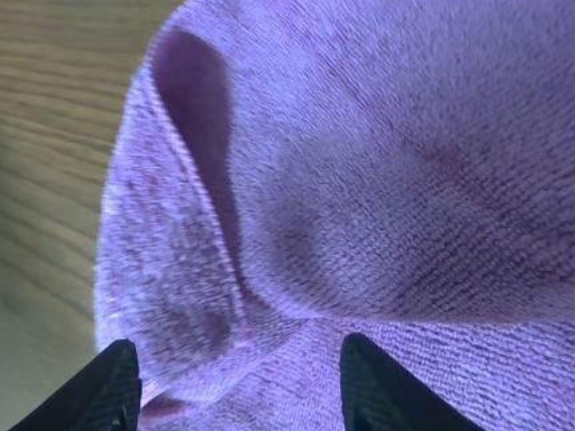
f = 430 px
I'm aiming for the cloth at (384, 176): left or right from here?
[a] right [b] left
a
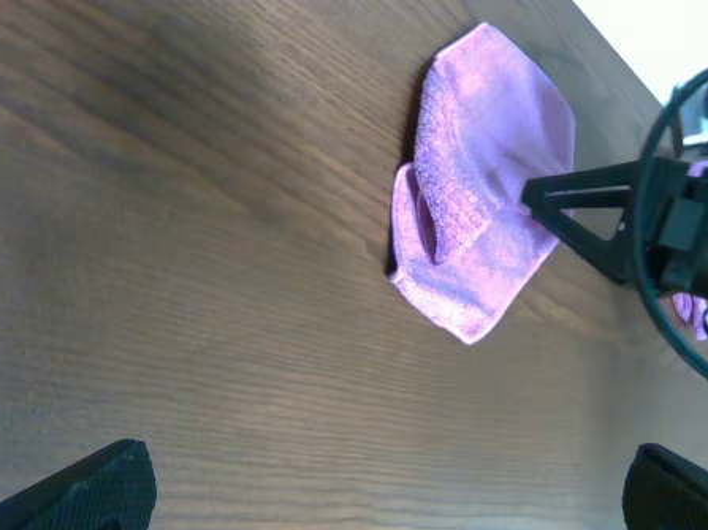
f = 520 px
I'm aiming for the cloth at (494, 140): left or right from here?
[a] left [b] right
b
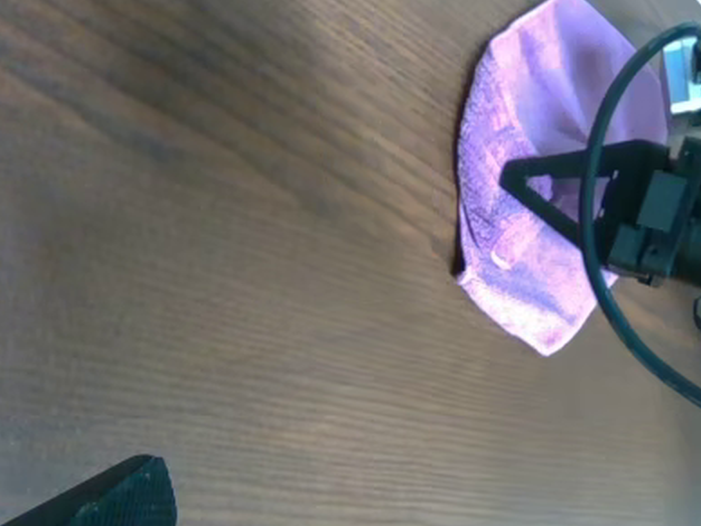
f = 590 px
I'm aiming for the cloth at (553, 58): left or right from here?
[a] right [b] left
a
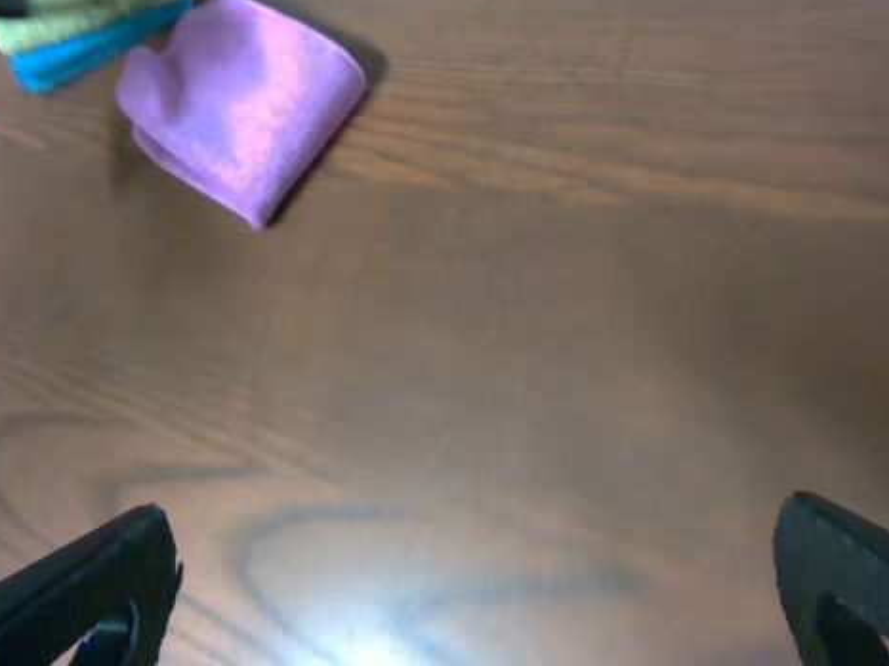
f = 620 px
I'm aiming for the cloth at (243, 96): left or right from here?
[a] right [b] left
b
